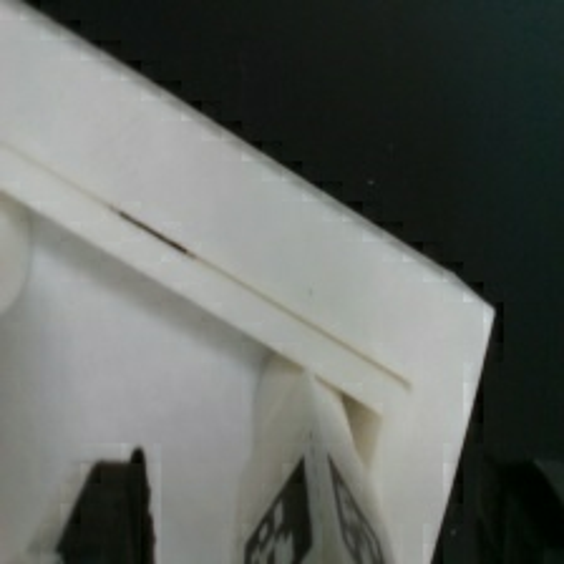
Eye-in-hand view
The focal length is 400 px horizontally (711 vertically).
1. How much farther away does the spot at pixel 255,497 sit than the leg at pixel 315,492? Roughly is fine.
0.02 meters
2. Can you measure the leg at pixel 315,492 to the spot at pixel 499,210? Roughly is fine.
0.10 meters
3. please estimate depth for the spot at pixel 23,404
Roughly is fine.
0.14 meters
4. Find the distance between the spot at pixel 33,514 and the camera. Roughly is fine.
0.15 meters
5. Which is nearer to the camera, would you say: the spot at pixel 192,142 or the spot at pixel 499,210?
the spot at pixel 192,142
